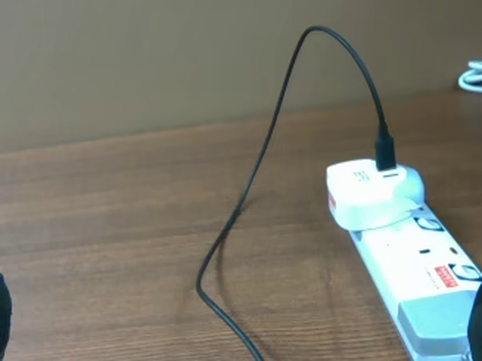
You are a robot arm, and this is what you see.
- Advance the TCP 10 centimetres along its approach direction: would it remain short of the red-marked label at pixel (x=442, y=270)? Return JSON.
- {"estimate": true}
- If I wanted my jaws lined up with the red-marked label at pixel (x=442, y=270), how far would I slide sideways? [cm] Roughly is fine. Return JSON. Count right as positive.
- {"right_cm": 13}
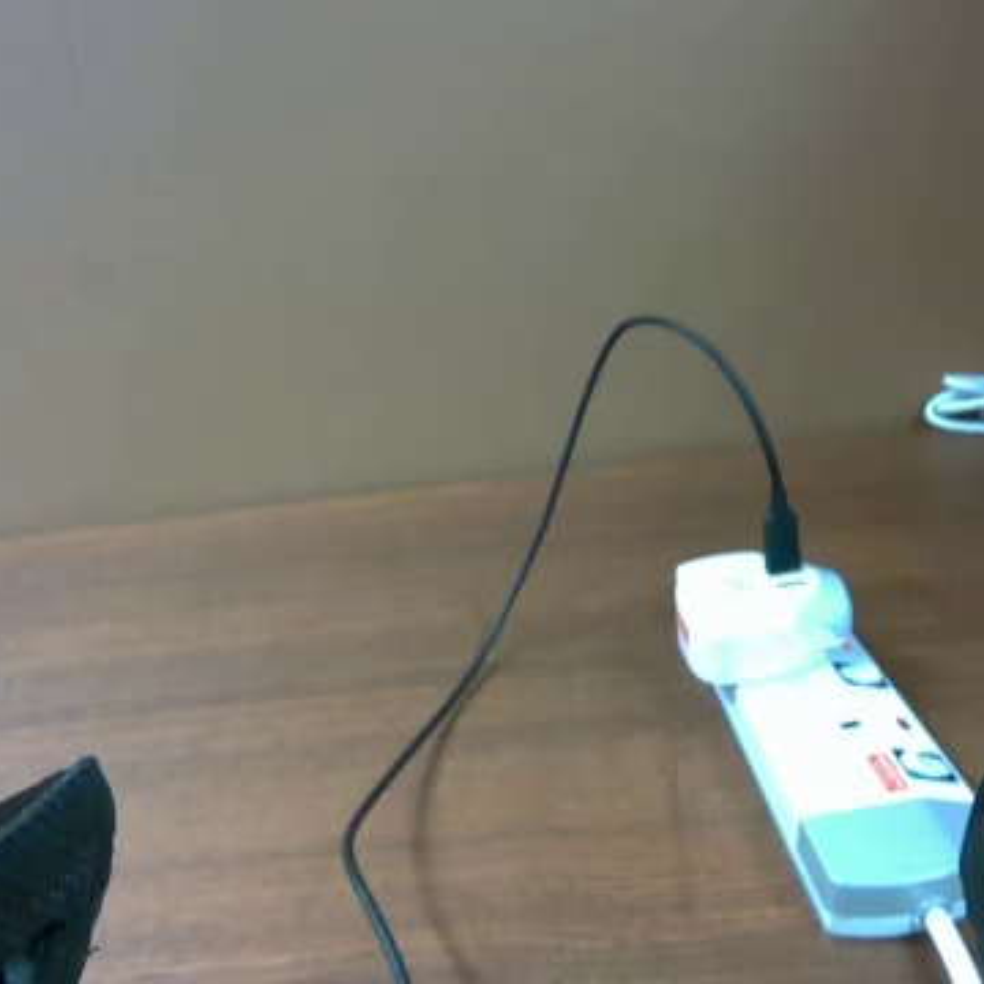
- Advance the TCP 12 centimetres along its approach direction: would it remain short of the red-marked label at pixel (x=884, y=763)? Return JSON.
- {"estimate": true}
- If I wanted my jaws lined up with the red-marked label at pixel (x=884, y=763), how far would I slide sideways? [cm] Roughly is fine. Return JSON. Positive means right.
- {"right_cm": 12}
